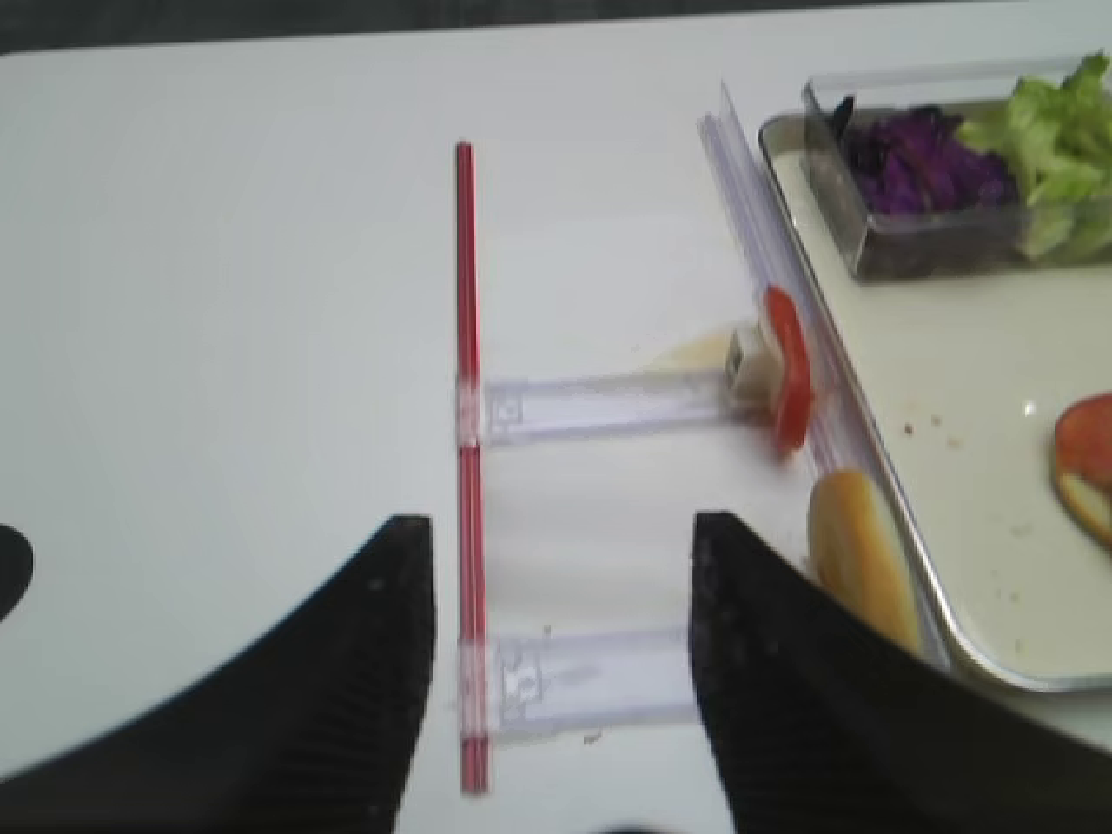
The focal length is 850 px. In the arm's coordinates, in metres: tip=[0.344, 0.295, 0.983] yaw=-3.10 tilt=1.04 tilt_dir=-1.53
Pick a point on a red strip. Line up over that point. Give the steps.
Red strip: at (464, 452)
Spot straight below the gripper: below the image
Error right in the image ≈ -0.044 m
Error up in the image ≈ 0.171 m
Image right, in the arm's axes = (cos(yaw), sin(yaw)) = (cos(-3.10), sin(-3.10)) = (-0.999, -0.042)
Image up, in the arm's axes = (-sin(yaw), cos(yaw)) = (0.042, -0.999)
Move = error right · image right + error up · image up = -0.044 · (-0.999, -0.042) + 0.171 · (0.042, -0.999) = (0.051, -0.169) m
Goal = tip + move = (0.344, 0.295) + (0.051, -0.169) = (0.395, 0.126) m
Distance to move = √(0.051² + (-0.169)²) = 0.177 m
Lined up before the move (within 0.02 m)? 0.177 ≥ 0.02, so no
